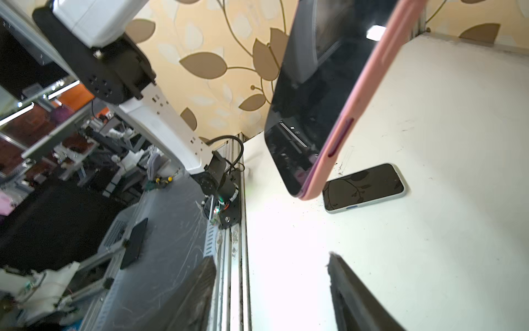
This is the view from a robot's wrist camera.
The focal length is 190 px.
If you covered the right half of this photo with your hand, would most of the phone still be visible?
no
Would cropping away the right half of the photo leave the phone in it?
no
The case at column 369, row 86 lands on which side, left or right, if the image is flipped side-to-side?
left
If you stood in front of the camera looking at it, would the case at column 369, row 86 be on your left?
yes
